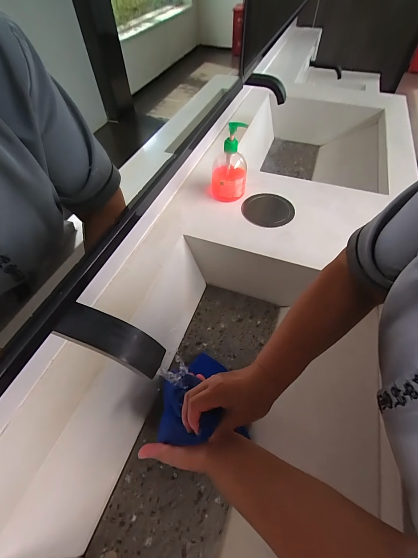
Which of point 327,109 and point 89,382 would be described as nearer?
point 89,382

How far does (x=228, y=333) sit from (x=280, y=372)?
29.5 centimetres

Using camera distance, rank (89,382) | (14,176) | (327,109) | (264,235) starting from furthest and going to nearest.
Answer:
(327,109) → (264,235) → (89,382) → (14,176)

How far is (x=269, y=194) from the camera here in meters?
0.678

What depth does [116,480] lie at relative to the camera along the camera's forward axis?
46.1 centimetres

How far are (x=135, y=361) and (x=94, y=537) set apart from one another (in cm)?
36.0

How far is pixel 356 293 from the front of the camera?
1.126ft

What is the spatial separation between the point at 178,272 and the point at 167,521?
45.0cm

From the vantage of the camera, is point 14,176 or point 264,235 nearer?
point 14,176

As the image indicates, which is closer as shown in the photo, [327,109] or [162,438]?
[162,438]

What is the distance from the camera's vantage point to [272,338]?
0.348 metres

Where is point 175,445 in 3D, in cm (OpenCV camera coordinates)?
(-4.3, 21.4, 34.0)

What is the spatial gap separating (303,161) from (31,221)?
1.021 meters

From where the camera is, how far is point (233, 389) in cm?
31.9

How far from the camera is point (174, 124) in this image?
957 mm

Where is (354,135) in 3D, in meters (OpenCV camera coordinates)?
(0.580, -0.573, 1.052)

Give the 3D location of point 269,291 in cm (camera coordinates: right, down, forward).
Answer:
(15.3, 3.2, 66.3)

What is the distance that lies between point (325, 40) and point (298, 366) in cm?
182.6

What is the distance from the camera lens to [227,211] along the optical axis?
2.148 ft

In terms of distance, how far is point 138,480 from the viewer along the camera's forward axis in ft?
1.520

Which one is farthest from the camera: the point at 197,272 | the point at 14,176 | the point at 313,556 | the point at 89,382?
the point at 197,272

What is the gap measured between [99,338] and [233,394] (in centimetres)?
16.8

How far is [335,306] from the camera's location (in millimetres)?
345
